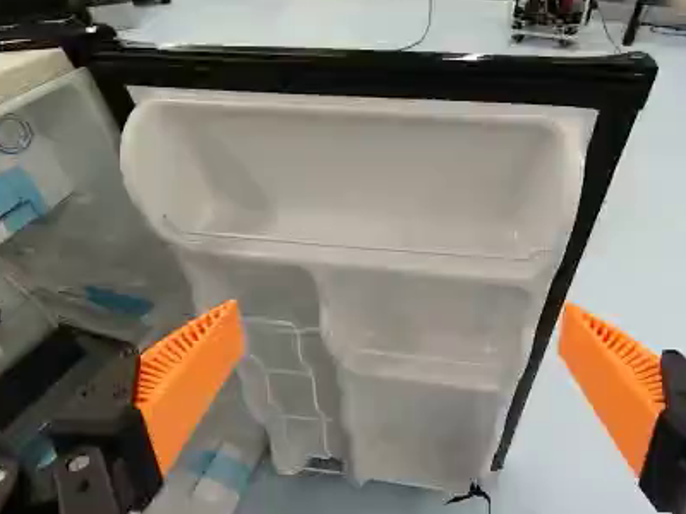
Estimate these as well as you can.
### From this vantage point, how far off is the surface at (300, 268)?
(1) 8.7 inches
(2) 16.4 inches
2

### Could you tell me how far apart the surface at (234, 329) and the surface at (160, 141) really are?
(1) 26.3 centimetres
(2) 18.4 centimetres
1

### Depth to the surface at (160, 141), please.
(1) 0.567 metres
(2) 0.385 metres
2

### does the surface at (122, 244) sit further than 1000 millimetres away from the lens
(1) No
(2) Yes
1

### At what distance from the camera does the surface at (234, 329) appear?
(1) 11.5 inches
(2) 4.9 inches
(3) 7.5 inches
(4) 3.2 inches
3

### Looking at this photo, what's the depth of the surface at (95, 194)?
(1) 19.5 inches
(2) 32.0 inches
1

